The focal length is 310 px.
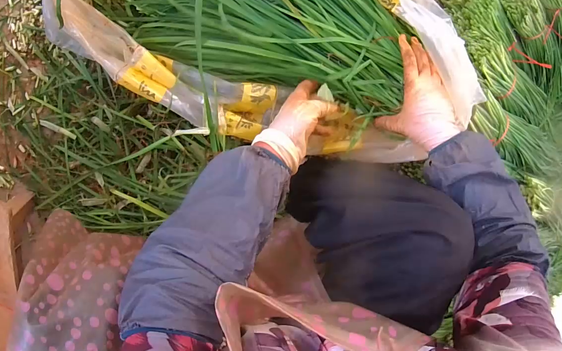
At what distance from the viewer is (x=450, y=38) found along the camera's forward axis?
334 mm

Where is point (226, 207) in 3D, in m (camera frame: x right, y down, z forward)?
(-0.049, 0.029, 0.268)

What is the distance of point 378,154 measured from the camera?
0.417 meters

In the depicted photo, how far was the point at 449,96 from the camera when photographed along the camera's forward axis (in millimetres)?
361

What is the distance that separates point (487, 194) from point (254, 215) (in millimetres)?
255

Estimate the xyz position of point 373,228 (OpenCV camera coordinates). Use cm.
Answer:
(9.1, 5.4, 29.2)

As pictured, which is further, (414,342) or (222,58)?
(222,58)

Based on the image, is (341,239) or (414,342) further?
(341,239)

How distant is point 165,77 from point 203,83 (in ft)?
0.168

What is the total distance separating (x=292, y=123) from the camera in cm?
33.6

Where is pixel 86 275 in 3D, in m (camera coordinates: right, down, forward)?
(-0.225, 0.119, 0.287)

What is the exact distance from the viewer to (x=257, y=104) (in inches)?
15.94

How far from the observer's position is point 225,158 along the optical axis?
30.5cm

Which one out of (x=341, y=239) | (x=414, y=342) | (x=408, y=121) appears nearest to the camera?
(x=414, y=342)

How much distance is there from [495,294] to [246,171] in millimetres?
272

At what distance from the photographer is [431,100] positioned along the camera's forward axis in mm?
350

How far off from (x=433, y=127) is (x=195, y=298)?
13.00 inches

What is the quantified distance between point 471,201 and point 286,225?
1.109 ft

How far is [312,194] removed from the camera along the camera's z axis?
41.7 cm

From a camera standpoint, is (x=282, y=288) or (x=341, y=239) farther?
(x=282, y=288)

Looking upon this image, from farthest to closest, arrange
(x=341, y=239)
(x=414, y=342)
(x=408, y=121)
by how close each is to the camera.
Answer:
1. (x=408, y=121)
2. (x=341, y=239)
3. (x=414, y=342)

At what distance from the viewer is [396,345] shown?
0.213 m

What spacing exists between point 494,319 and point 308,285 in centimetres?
24.9
